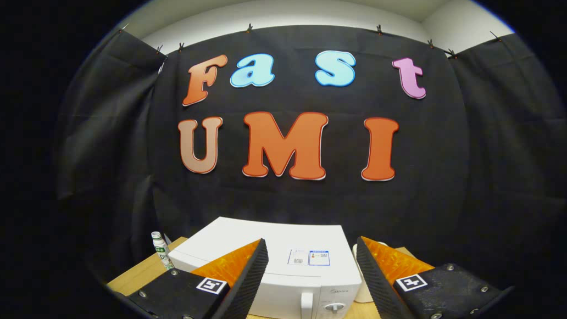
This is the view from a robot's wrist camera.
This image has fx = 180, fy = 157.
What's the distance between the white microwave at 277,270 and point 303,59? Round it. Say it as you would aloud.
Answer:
eighty-nine centimetres
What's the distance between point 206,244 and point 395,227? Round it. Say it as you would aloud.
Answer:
seventy-five centimetres
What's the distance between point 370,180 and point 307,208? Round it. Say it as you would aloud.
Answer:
twenty-nine centimetres
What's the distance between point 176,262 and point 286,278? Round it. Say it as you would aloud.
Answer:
twenty-four centimetres
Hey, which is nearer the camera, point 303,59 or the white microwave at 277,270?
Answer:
the white microwave at 277,270
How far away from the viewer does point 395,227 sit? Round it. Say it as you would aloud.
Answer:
sixty-four centimetres
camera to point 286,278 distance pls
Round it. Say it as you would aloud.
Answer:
twenty-five centimetres
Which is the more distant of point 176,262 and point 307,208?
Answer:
point 307,208
